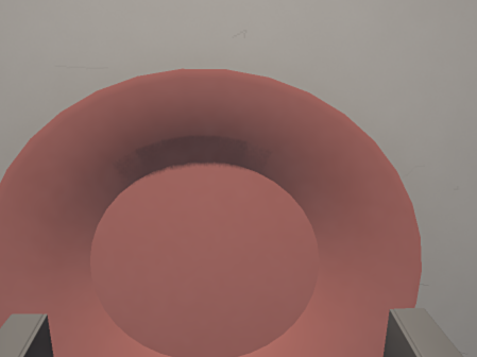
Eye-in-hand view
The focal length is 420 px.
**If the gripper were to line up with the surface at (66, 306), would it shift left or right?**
Left.

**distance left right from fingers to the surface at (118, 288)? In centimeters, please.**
4.0 cm left.

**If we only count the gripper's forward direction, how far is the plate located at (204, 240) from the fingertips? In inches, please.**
1.5 in.

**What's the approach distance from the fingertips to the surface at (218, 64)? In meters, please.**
0.043 m.

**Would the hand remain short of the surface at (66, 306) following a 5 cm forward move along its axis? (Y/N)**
N.

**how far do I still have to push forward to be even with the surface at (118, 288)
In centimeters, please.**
3.8 cm.

